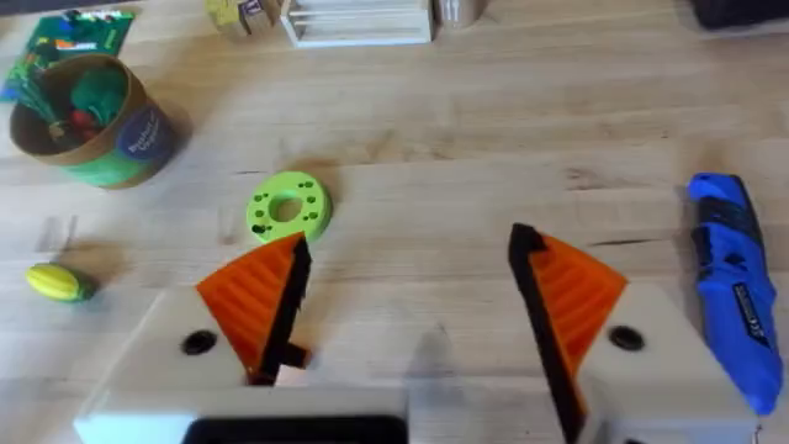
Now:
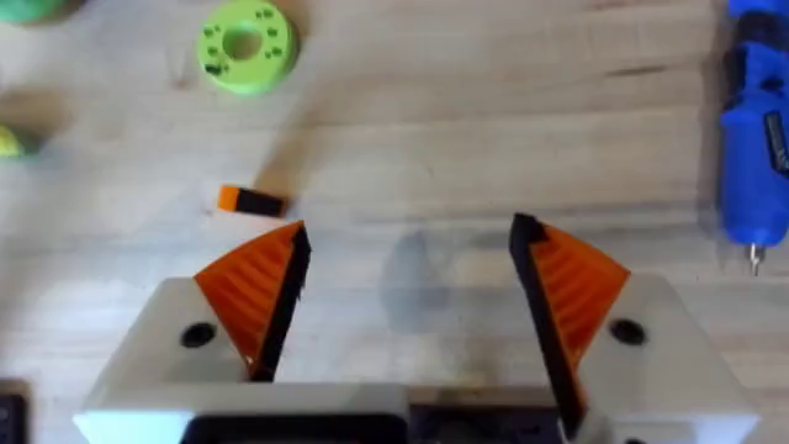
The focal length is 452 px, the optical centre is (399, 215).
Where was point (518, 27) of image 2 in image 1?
[516, 203]
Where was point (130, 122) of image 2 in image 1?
[178, 271]
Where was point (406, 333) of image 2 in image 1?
out of view
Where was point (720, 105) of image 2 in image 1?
[696, 274]
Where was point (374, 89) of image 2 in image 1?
[393, 249]
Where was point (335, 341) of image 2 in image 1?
out of view
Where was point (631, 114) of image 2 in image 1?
hidden
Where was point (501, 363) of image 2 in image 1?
out of view
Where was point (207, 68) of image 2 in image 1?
[253, 228]
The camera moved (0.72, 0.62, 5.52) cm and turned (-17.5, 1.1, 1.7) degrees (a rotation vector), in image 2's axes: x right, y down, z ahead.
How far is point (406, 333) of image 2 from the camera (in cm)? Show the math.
In image 1: out of view, so can't triangulate
Estimated depth ≈ 38.4 cm
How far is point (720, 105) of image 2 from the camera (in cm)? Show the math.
In image 1: (696, 274)
Lens distortion: small
Corrected for the turn = (696, 274) rotated by (17.5, -1.1, -1.7) degrees = (686, 126)
Disparity in x = 686 - 720 = -34 px
Pixels from centre = 686 - 399 = 287 px
Depth = (focal length * move right - pixels from centre * move ahead) / disparity = (452 * 0.72 - 287 * 5.52) / (-34) = (325.44 - 1584.24) / (-34) = -1258.8 / (-34) = 37.0 cm
